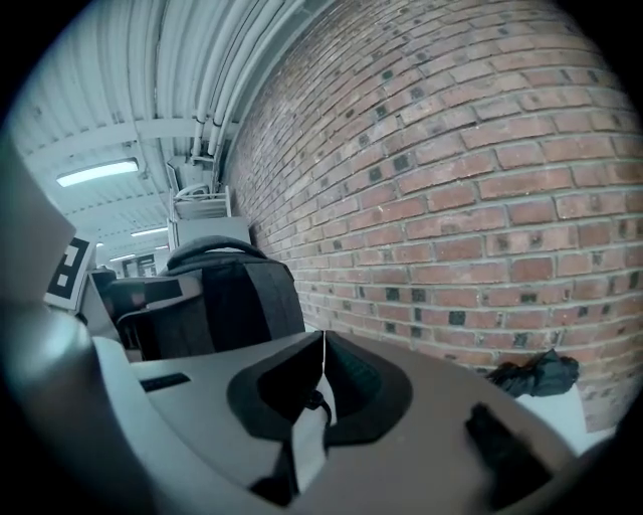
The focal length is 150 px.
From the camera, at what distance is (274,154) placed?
0.743 metres

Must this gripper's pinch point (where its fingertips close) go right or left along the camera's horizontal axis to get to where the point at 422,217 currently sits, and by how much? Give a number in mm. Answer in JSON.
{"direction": "right", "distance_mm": 242}

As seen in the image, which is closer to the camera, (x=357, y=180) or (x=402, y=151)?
(x=402, y=151)

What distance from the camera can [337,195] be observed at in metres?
0.499

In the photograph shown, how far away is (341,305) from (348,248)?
23.5cm

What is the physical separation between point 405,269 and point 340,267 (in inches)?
9.35

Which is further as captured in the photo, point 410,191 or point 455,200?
point 410,191

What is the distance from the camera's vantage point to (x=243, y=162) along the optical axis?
1.151 meters

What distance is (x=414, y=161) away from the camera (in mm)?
303

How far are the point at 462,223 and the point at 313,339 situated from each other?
373 millimetres

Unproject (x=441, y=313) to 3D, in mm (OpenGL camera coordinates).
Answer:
(300, -144, -324)

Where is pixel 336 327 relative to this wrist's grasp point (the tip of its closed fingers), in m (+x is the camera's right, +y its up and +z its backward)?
(0.054, -0.256, -0.531)

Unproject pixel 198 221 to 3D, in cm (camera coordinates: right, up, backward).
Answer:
(-83.1, 23.6, -80.9)

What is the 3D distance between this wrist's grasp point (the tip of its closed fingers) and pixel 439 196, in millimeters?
375

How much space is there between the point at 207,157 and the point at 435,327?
2.485m

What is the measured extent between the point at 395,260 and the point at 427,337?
0.245 metres

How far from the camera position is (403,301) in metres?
0.399

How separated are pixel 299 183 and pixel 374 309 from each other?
1.945ft

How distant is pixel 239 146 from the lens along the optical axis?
1.204 m

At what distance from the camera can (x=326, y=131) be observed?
46.5 centimetres

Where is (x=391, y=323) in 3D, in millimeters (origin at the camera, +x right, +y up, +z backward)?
(209, -208, -437)

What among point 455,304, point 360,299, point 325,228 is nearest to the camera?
point 455,304

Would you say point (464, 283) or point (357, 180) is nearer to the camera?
point (464, 283)

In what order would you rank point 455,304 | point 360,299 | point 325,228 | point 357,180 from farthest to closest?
point 325,228
point 360,299
point 357,180
point 455,304

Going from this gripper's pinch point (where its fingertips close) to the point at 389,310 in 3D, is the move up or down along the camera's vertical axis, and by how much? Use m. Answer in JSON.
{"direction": "down", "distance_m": 0.110}

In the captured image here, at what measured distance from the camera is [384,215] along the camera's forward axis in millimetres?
395

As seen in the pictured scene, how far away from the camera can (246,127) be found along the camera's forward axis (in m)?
1.024
